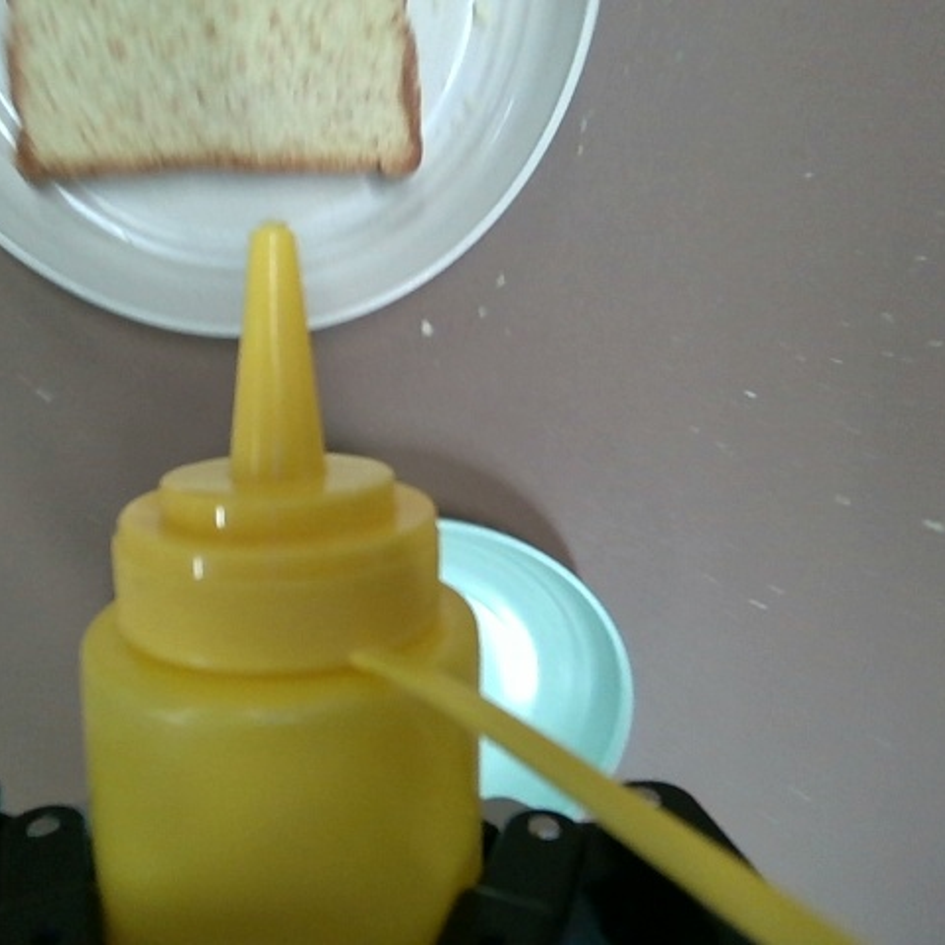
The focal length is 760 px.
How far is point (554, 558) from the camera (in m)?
0.31
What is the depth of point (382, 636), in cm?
8.6
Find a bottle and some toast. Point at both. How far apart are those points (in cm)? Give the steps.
Bottle: pixel (270, 729), depth ≈ 8.0 cm
Toast: pixel (215, 81), depth ≈ 21.1 cm
Gap in the image plane ≈ 14.1 cm
Depth gap = 21.1 − 8.0 = 13.1 cm
Straight-line distance = √(gap in the image plane² + depth gap²) = √(14.1² + 13.1²) = 19.2 cm
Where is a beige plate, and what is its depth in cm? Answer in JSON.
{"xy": [459, 168], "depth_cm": 23.5}
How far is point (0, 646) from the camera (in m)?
0.31
